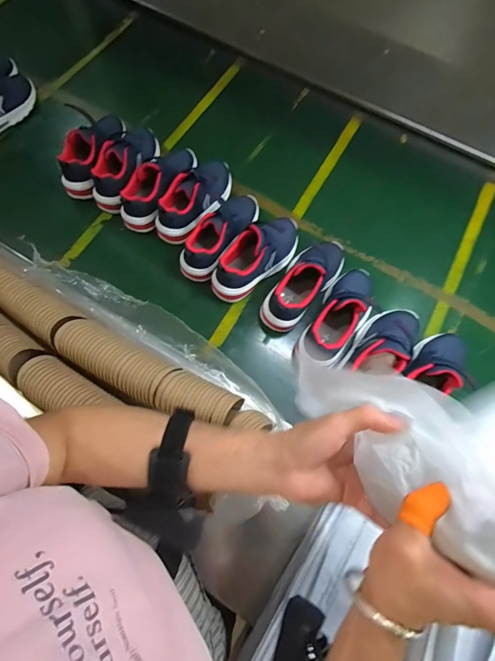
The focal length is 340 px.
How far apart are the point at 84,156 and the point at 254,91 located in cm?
47.6

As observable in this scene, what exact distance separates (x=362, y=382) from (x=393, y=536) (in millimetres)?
113

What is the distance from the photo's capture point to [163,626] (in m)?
0.247

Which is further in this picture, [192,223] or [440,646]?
[192,223]

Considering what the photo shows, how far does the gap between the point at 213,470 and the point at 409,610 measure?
0.165 metres

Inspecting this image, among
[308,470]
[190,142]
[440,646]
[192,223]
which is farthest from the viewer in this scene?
[190,142]

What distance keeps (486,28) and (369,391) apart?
8.106 feet

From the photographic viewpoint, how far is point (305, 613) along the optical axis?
1.029ft

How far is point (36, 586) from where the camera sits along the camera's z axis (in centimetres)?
18.2

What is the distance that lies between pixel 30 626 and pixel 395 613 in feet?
0.751

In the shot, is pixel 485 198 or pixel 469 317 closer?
pixel 469 317

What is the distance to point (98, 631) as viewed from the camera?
20.0cm

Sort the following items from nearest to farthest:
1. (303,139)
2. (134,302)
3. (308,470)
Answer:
(308,470)
(134,302)
(303,139)

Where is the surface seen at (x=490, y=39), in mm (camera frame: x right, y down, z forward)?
(1250, -1503, 1749)

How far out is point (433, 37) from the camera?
160.4cm

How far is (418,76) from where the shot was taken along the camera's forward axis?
32.78 inches

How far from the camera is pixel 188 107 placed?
816 millimetres

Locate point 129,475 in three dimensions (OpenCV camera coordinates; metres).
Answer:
(-0.105, 0.127, 0.309)

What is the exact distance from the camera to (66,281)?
0.500 meters

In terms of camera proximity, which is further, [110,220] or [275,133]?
[275,133]

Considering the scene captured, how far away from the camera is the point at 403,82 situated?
0.860 metres

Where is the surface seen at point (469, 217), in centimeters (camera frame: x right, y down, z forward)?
(50.9, -26.2, 80.5)

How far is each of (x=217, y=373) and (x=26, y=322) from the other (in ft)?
0.974
